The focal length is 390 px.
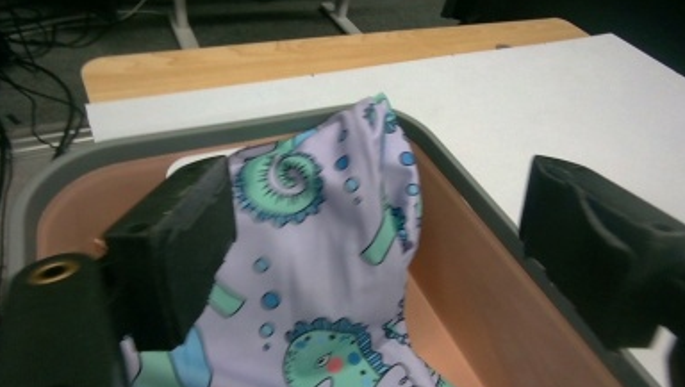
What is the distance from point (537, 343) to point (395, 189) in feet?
0.33

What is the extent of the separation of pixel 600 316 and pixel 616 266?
0.037 ft

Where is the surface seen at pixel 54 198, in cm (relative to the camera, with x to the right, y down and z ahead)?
(-12.3, 0.2, 16.8)

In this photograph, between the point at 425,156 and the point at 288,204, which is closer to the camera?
the point at 288,204

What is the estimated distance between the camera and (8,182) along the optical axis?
1083 mm

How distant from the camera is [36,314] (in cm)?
5.7

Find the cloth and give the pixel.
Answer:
[332,248]

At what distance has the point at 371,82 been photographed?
412 mm

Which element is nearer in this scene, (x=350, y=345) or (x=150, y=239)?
(x=150, y=239)

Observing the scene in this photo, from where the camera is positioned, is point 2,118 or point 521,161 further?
point 2,118

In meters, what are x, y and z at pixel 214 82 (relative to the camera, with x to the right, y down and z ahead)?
(-0.126, -0.110, 0.388)

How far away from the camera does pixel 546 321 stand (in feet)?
0.57

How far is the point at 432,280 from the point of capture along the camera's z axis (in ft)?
0.78

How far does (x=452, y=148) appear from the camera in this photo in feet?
1.19

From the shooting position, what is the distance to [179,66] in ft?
1.30

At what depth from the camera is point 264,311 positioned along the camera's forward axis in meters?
0.18

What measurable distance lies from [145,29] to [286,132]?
174.9cm

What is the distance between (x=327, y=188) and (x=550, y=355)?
12.9cm
